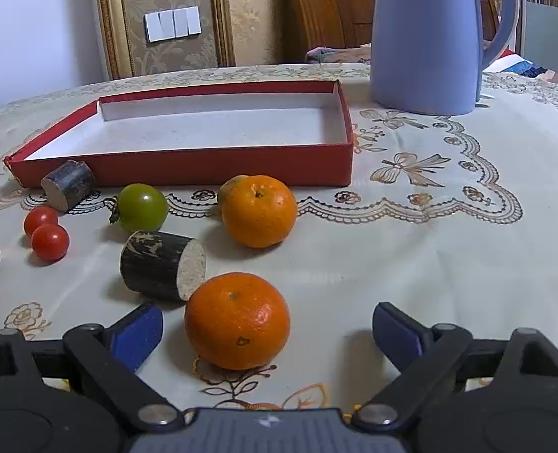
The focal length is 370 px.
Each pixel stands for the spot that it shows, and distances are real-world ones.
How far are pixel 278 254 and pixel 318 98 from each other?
26.7cm

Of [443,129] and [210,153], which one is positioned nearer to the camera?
[210,153]

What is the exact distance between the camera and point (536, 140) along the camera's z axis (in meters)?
0.348

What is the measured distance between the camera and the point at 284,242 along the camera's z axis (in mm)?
229

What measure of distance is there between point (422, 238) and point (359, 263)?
0.155 feet

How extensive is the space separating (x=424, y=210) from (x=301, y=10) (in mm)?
1161

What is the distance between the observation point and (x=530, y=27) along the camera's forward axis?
2554 mm

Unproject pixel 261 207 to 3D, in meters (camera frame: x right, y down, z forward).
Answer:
(-0.010, -0.011, 0.210)

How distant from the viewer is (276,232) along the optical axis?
0.214 metres

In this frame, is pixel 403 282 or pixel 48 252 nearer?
pixel 403 282

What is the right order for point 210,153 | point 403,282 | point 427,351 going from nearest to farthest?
point 427,351 < point 403,282 < point 210,153

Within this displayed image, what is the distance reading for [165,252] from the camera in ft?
0.580

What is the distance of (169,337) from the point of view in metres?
0.170

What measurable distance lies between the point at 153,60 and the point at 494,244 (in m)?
1.077

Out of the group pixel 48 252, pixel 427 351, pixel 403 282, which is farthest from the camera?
pixel 48 252

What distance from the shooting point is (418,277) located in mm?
192

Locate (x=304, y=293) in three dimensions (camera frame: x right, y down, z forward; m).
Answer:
(0.013, 0.034, 0.191)

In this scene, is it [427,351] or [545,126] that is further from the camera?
[545,126]

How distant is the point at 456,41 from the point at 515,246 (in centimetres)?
29.7

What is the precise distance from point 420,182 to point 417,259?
0.096 meters

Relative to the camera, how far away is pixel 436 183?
0.897 ft

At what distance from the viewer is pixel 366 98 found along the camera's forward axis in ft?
1.562

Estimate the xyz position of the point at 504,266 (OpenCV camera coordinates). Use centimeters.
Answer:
(13.2, 2.4, 19.1)
